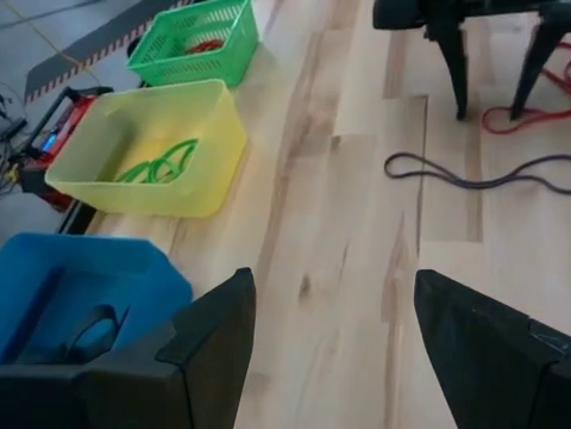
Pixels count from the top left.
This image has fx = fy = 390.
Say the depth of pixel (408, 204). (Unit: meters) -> 0.303 meters
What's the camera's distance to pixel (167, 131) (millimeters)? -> 466 millimeters
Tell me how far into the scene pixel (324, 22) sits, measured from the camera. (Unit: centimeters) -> 48.0 centimeters
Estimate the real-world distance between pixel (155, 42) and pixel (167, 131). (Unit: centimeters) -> 15.0 centimeters
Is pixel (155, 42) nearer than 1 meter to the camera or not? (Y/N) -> Y
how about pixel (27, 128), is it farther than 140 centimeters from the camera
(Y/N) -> Y
